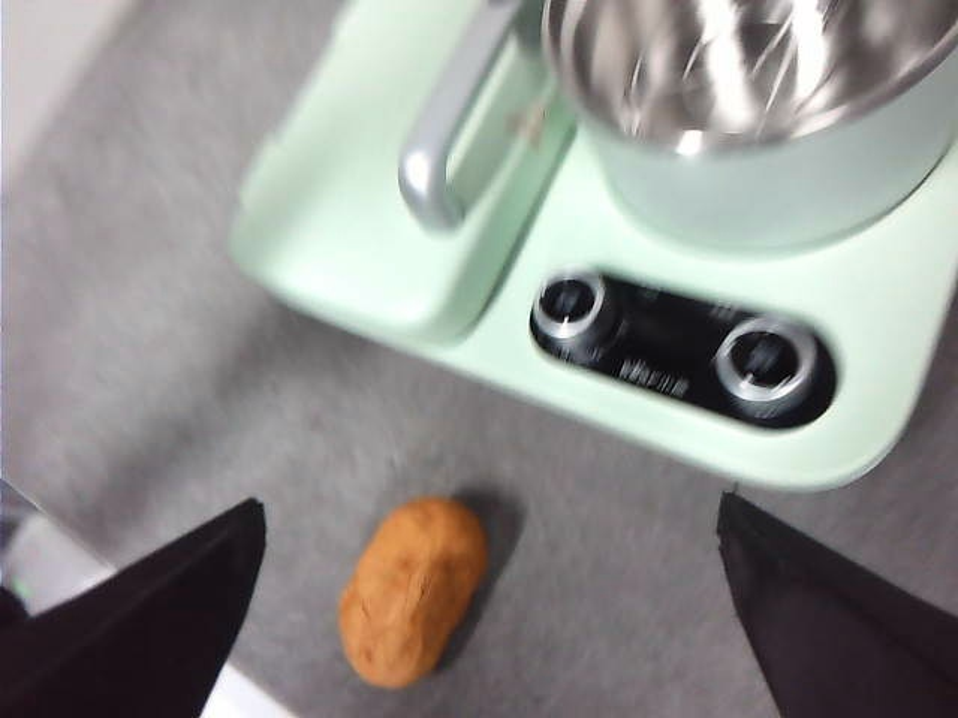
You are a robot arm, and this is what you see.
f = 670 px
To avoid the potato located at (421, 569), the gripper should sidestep right.
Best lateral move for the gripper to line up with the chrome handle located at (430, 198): left.
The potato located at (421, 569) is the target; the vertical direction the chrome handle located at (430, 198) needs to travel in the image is down.
